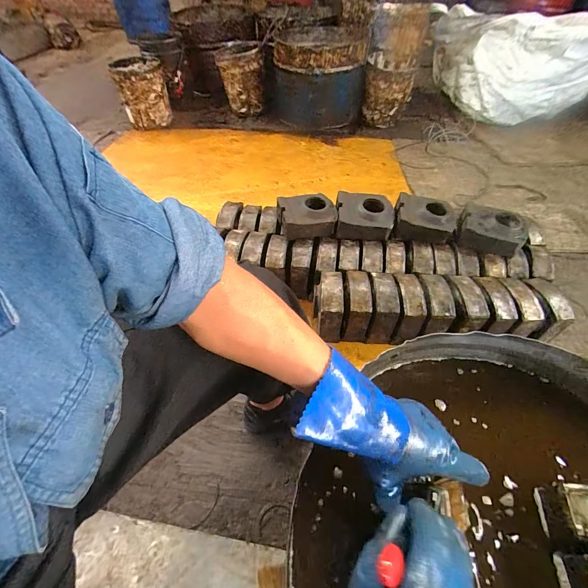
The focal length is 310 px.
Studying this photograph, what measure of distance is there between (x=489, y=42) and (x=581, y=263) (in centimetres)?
154.0

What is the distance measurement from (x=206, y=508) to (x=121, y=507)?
0.189 meters

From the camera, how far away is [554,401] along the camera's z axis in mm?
539

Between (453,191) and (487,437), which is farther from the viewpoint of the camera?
(453,191)

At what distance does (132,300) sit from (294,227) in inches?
32.78

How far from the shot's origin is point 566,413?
52.4cm

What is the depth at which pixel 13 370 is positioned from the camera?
190 mm

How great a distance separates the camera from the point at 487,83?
6.869ft

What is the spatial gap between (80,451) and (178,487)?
0.613m

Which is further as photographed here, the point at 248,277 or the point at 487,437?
the point at 487,437

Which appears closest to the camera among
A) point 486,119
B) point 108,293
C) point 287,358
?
point 108,293

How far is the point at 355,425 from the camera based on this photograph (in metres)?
0.324

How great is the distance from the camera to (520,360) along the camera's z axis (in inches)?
21.48

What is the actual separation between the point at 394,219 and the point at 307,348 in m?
0.830

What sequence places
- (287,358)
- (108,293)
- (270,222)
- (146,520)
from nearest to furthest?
(108,293) → (287,358) → (146,520) → (270,222)

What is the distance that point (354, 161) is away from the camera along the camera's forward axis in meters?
1.857

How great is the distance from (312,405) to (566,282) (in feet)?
4.478

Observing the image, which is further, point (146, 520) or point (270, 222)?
point (270, 222)

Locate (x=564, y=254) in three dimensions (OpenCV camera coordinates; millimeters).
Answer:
(1149, -170, 1327)

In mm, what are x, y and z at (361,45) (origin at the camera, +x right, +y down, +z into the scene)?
(386, -1410, 1776)

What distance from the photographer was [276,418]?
74.2 centimetres

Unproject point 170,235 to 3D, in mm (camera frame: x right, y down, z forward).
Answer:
(-110, -52, 278)

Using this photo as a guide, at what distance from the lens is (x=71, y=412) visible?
0.728ft
